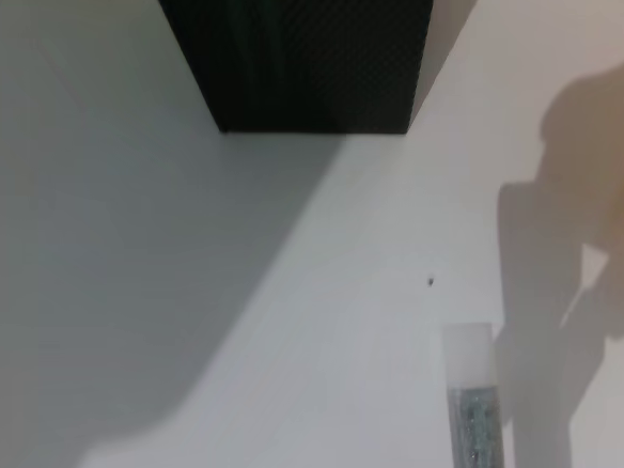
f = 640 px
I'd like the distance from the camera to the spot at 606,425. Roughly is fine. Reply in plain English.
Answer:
That's 21 cm.
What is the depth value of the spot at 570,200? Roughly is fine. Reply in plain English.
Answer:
Roughly 23 cm.
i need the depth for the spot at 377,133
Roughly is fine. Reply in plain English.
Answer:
24 cm, roughly.
